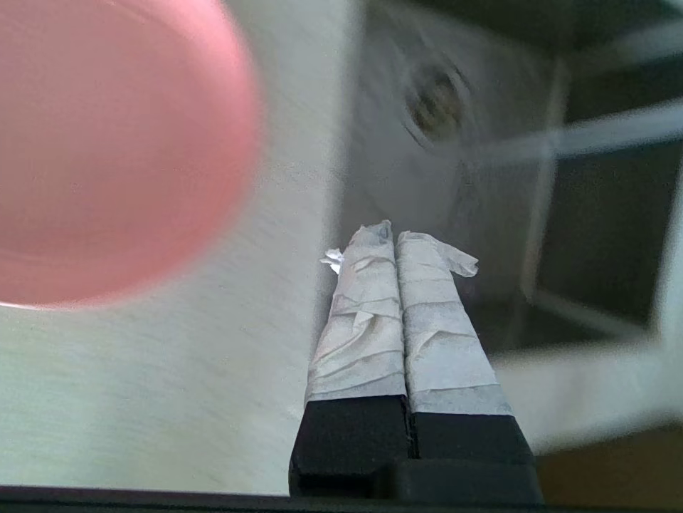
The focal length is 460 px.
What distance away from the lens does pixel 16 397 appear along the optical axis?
25.4 cm

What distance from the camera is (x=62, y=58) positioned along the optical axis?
0.790ft

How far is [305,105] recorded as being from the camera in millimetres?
315

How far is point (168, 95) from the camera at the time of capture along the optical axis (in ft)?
0.865

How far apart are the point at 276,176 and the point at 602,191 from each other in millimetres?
534

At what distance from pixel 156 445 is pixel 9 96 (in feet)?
0.715

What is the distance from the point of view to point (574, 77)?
0.688 metres

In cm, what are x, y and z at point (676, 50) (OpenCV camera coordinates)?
(41.9, -25.8, 57.6)

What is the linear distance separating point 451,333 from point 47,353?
0.830 ft

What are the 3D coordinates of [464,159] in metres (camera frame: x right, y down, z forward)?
(0.175, -0.137, 0.661)

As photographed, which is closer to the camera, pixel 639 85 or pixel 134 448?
pixel 134 448

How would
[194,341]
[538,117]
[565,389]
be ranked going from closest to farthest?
[194,341] < [565,389] < [538,117]

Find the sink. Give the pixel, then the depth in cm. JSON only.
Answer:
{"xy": [600, 214], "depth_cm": 65.1}

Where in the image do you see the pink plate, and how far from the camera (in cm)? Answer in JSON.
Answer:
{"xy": [53, 143], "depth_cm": 24.3}

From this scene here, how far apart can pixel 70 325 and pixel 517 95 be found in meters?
0.669

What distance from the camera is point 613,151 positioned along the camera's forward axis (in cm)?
63.9

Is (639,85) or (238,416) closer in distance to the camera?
(238,416)

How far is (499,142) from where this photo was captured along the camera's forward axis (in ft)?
2.261

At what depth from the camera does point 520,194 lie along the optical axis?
28.25 inches
